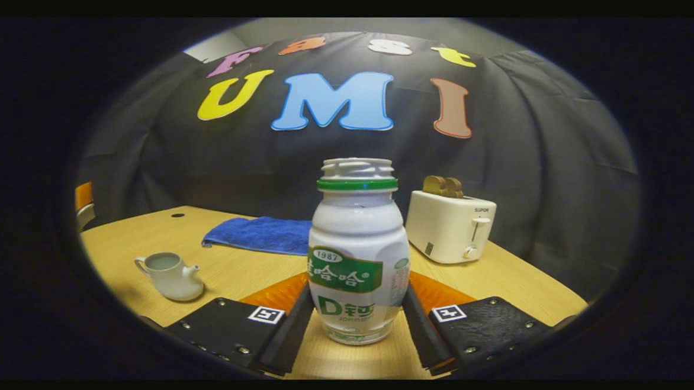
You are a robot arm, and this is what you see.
Compare the depth of the bottle seen at (358, 252) and the spot at pixel (262, 200); which is closer to the camera?
Answer: bottle seen at (358, 252)
Tell me by how much the spot at pixel (266, 169) is farther from the camera than the towel seen at (259, 234). [m] Just the number.
Answer: 0.162
What is the depth value of the table seen at (250, 273) (m)? Just the number.
Answer: 0.220
